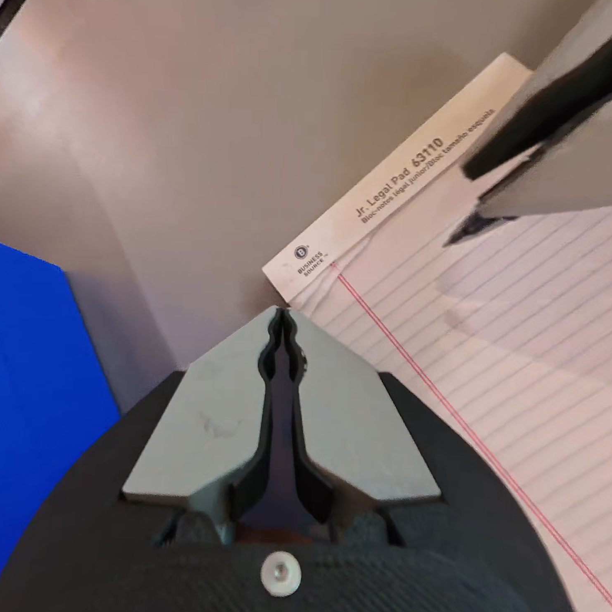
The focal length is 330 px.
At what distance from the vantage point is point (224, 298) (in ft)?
0.54

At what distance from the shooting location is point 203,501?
0.06 metres

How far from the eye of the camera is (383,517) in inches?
2.32

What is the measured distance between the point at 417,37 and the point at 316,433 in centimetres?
17.4

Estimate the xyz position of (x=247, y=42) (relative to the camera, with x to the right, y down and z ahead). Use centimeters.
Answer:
(-3.2, -13.2, 18.6)

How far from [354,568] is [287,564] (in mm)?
10

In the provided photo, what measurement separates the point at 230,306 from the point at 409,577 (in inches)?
5.30

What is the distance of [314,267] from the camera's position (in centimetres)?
15.6

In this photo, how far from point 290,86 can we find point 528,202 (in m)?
0.14

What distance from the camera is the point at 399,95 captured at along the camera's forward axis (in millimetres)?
160

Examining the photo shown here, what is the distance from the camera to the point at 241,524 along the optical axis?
14.2 cm

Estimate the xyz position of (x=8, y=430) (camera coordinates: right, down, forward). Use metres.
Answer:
(-0.105, 0.044, 0.106)

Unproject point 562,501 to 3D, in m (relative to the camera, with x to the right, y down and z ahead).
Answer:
(0.090, 0.071, 0.119)

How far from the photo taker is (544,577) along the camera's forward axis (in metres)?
0.05

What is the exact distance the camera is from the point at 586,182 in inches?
3.02

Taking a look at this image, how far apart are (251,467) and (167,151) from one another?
181 mm

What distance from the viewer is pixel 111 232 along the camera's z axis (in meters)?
0.19
